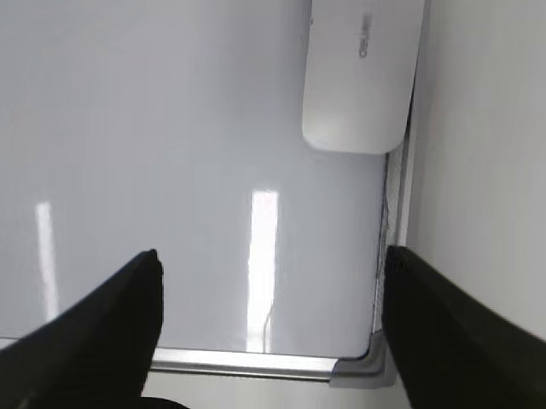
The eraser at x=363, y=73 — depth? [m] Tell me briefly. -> Relative to the camera, the eraser at x=363, y=73 sits at a depth of 0.238 meters.
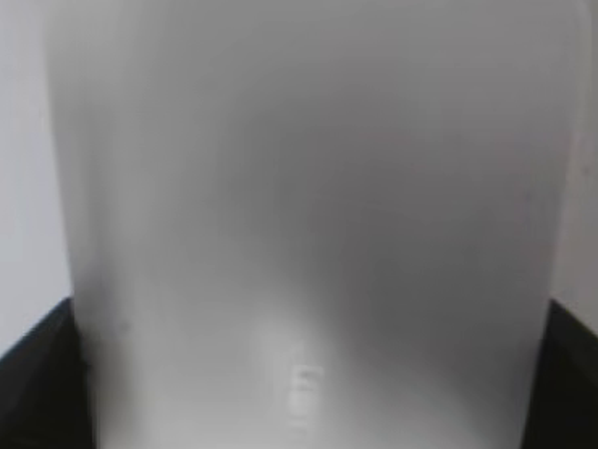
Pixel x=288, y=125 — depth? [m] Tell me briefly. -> Relative to the camera, pixel x=288, y=125 sits at a depth of 0.094 meters.
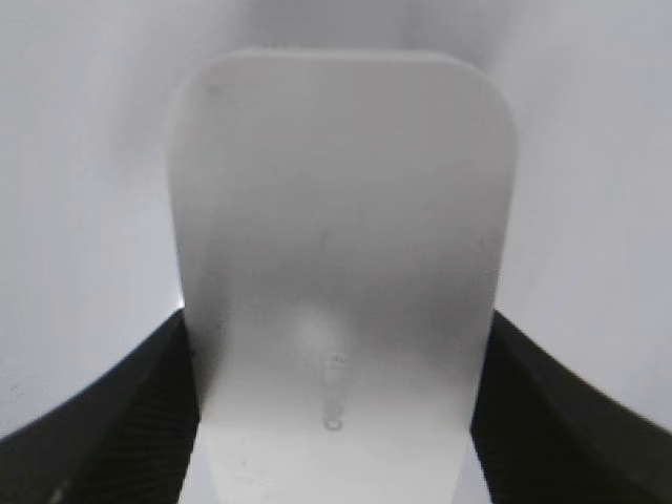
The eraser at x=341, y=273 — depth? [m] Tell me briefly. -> Relative to the camera, the eraser at x=341, y=273 sits at a depth of 0.101 meters.
